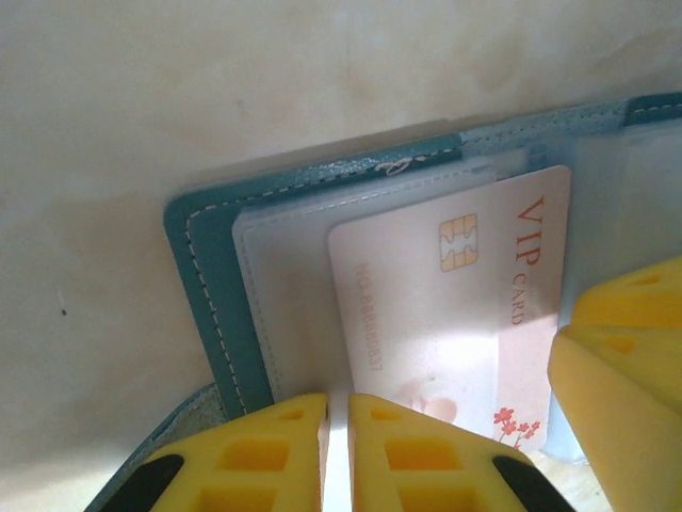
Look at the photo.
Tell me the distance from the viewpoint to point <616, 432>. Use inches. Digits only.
2.7
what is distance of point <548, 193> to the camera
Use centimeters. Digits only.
9.1
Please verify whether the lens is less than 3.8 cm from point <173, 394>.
no
